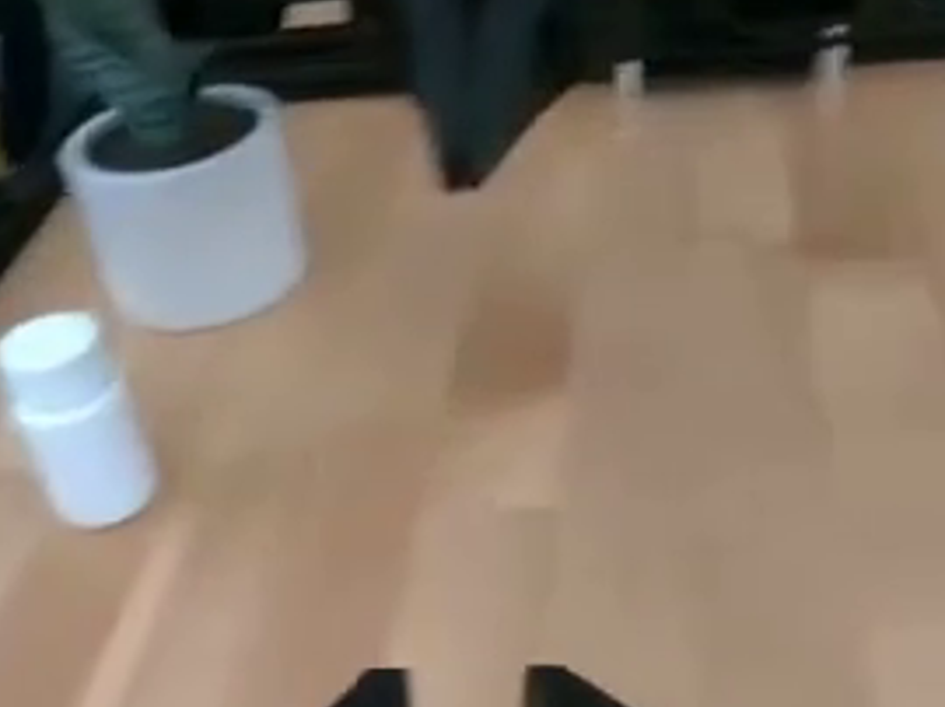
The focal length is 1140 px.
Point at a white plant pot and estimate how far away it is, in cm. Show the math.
Position in the image: (197, 222)
Opposite edges: (90, 236), (290, 188)
Apparent span = √((290 − 90)² + (236 − 188)²) = 206 px
Physical span ≈ 8.8 cm
Depth = focal length × physical span / apparent span = 1140 × 8.8 / 206 = 48.7 cm
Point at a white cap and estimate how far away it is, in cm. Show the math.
Position in the image: (57, 372)
Opposite edges: (1, 382), (107, 346)
Apparent span = √((107 − 1)² + (382 − 346)²) = 112 px
Physical span ≈ 3.7 cm
Depth = focal length × physical span / apparent span = 1140 × 3.7 / 112 = 37.7 cm
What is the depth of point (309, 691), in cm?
34.2
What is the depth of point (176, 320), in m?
0.499
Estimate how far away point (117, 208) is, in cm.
46.5
